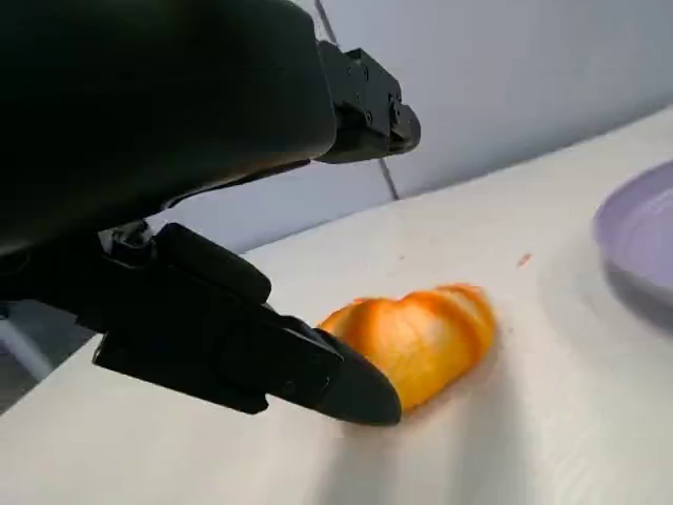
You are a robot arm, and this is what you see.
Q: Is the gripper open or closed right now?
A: The gripper looks open, with a gap between its black jaws.
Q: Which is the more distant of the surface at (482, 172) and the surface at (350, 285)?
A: The surface at (482, 172).
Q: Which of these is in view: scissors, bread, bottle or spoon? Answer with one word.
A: Bread
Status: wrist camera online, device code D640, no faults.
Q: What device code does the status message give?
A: The device code is D640.
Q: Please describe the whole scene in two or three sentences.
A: A black gripper reaches in from the left over a white table. Near its tip is a golden-orange piece that looks like a bread roll, and part of a light purple dish shows at the right edge. Behind the table is a pale wall or panel with a dark seam.
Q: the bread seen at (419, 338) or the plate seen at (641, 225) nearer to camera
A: The bread.
